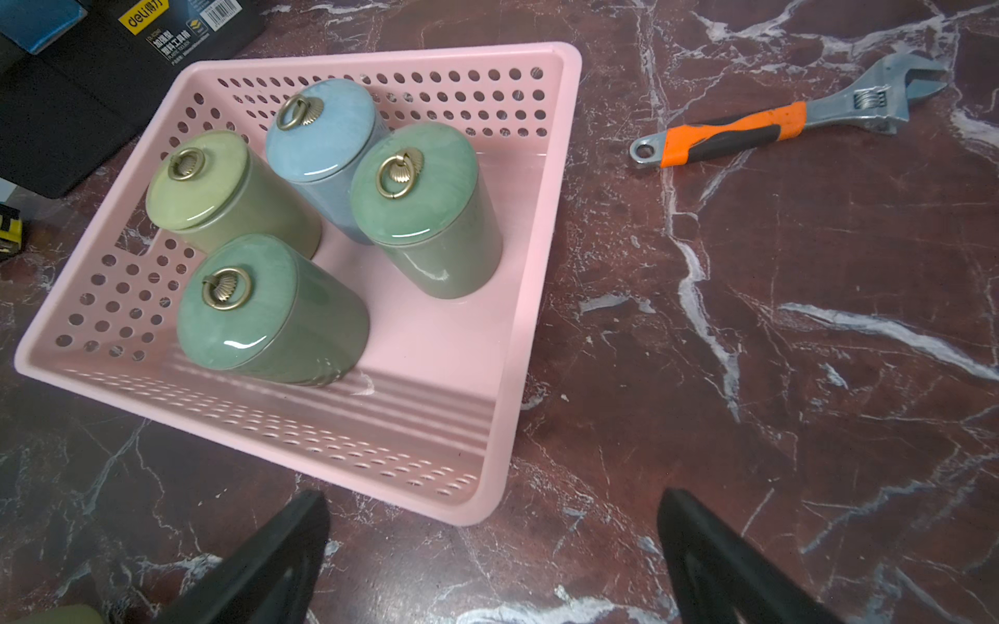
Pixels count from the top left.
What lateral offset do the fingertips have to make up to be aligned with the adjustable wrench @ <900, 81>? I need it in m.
0.275 m right
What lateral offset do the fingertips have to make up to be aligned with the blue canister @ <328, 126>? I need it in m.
0.105 m left
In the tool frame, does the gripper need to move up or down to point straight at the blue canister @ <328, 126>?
Up
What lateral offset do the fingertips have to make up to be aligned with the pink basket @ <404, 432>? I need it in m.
0.062 m left
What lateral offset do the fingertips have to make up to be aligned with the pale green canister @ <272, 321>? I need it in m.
0.122 m left
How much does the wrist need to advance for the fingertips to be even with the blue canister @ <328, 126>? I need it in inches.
Roughly 7.2 in
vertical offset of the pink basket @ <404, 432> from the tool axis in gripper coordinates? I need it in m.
0.095 m down
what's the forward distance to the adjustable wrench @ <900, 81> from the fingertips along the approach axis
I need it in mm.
Roughly 215 mm
